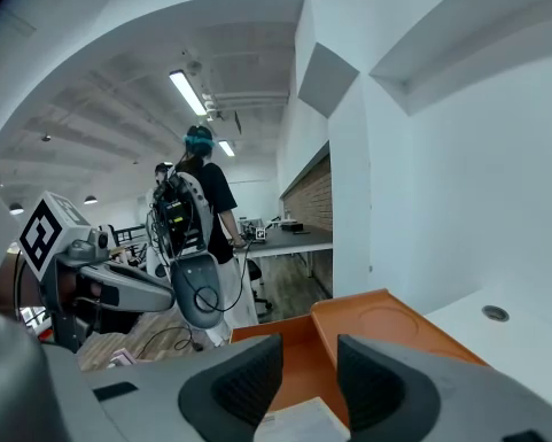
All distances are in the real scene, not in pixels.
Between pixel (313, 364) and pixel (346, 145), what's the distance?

83.6 cm.

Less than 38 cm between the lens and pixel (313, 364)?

Yes.

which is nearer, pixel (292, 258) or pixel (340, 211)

Pixel (340, 211).

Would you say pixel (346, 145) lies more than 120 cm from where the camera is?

No.

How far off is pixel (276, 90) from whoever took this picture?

275.9 cm.

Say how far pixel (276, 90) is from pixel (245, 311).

336.1 cm.

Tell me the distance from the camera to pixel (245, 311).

118.6 cm.

